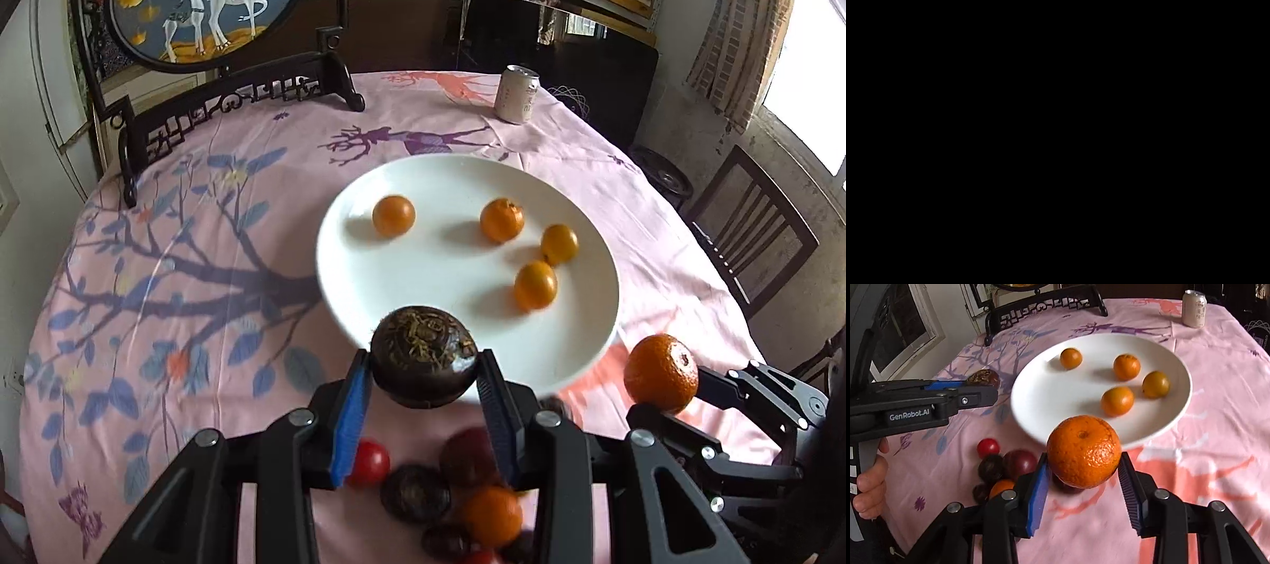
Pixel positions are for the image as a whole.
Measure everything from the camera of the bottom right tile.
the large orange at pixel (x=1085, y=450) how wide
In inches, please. 1.7
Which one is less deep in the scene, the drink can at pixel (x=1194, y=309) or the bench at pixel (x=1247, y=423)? bench
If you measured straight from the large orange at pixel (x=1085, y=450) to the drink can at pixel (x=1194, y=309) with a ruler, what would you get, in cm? 46.6
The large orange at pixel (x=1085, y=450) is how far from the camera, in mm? 102
